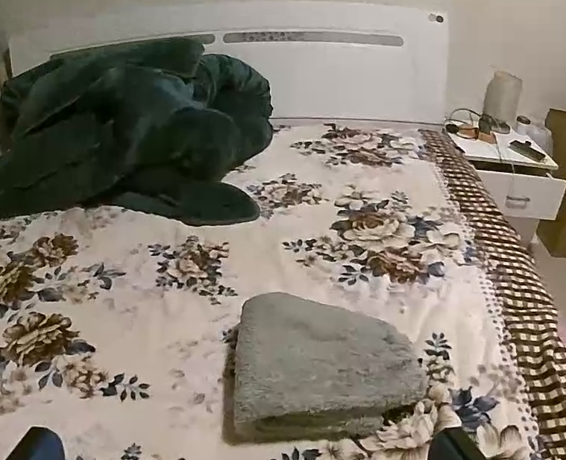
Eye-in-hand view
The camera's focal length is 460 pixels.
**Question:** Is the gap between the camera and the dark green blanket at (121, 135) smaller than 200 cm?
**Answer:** yep

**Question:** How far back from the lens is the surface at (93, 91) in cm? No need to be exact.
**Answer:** about 118 cm

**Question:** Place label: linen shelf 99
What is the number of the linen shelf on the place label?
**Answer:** The linen shelf is number 99.

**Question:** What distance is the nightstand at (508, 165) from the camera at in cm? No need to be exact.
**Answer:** about 157 cm

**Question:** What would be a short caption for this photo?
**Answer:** Folded grey fabric on a floral bed

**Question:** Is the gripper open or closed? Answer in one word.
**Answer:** Open

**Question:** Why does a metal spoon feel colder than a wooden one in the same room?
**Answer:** Metal conducts heat away from your hand faster than wood does.

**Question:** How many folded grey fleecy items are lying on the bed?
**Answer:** There is one folded grey fleecy item on the bed.

